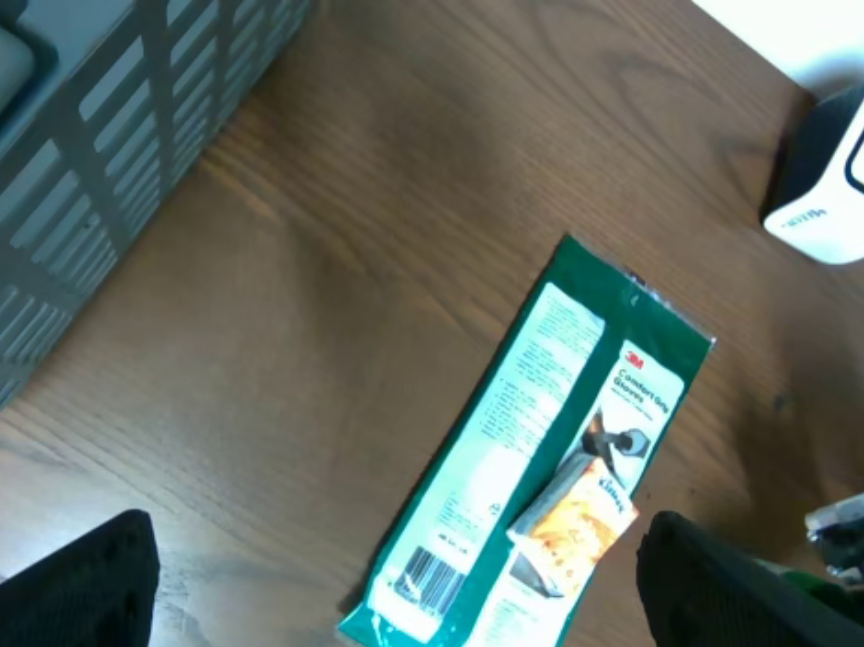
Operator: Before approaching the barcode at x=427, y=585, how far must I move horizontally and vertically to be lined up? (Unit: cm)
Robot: About 1.6 cm to the right and 22.4 cm down.
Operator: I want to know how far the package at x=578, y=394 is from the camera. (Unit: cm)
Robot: Somewhere near 40.5 cm.
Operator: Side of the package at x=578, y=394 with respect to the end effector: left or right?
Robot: Hmm, right.
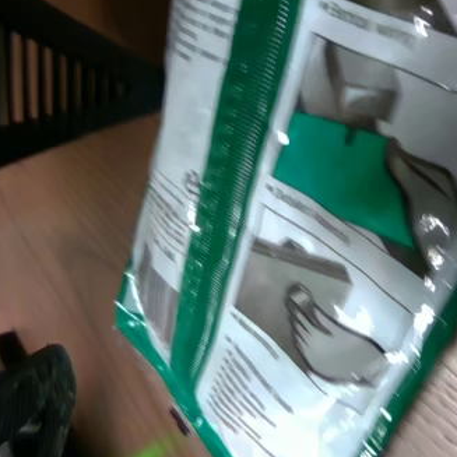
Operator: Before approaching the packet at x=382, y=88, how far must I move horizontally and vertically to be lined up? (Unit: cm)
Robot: About 1.8 cm to the right and 5.6 cm up.
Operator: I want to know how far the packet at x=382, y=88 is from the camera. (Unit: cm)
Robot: Somewhere near 9.8 cm.
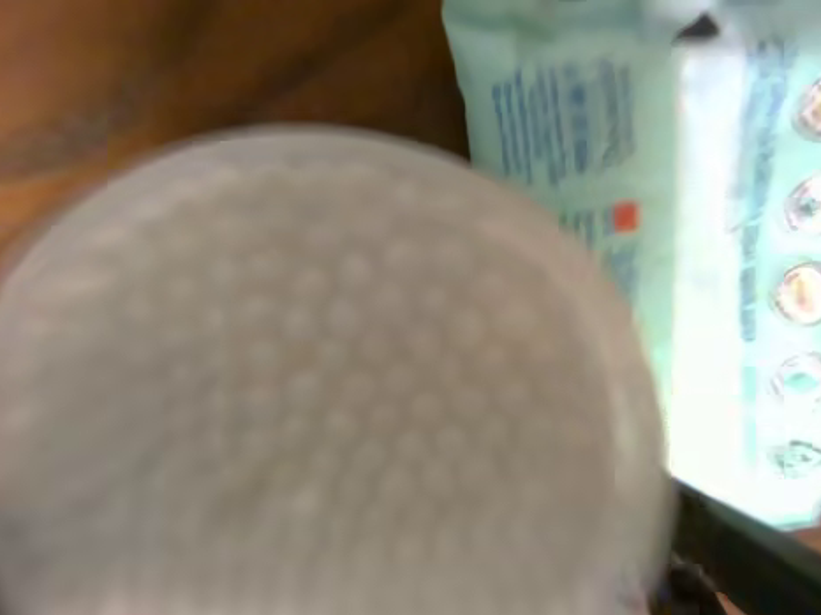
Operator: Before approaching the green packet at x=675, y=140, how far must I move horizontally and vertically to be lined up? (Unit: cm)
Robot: About 6.7 cm to the right and 5.6 cm up.
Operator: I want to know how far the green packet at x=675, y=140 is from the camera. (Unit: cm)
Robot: Somewhere near 11.0 cm.
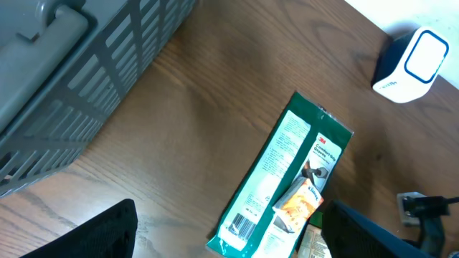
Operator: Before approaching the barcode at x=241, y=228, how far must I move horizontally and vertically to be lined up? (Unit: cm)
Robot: About 1.6 cm to the right and 22.4 cm down.
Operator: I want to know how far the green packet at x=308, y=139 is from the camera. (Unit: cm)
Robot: Somewhere near 41.5 cm.
